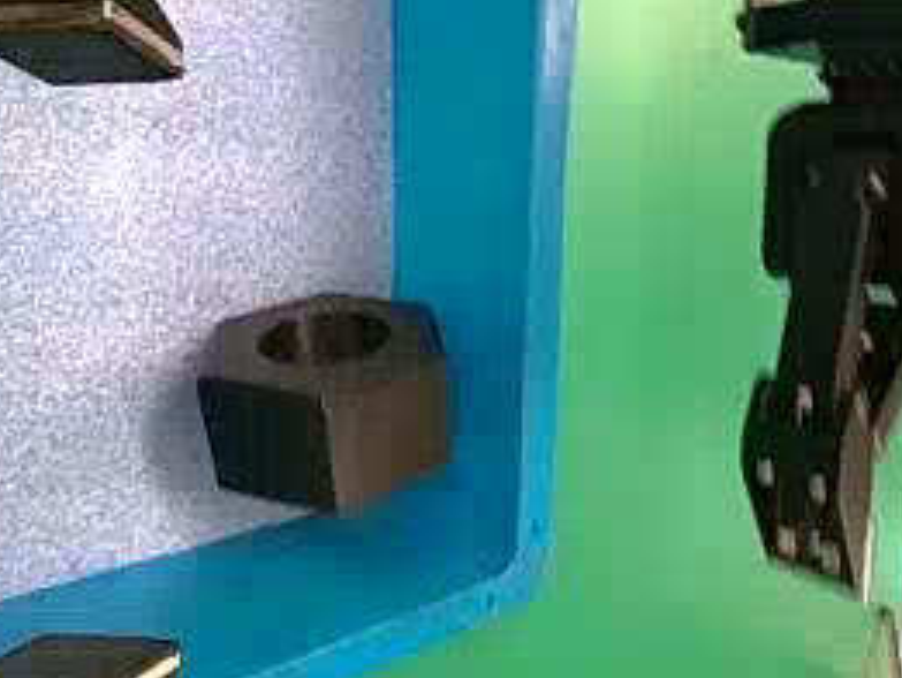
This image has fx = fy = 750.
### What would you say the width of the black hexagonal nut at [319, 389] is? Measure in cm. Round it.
9

